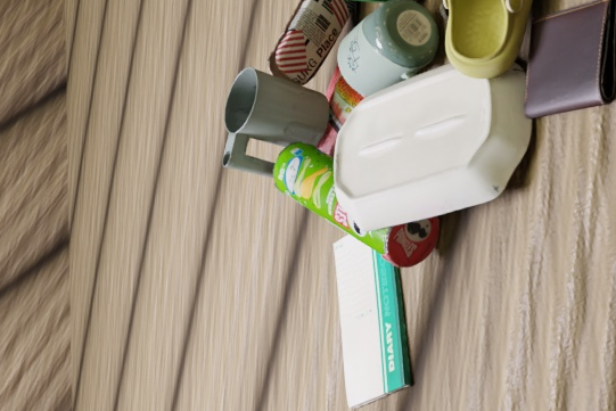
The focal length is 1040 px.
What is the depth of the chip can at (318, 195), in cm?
118.1
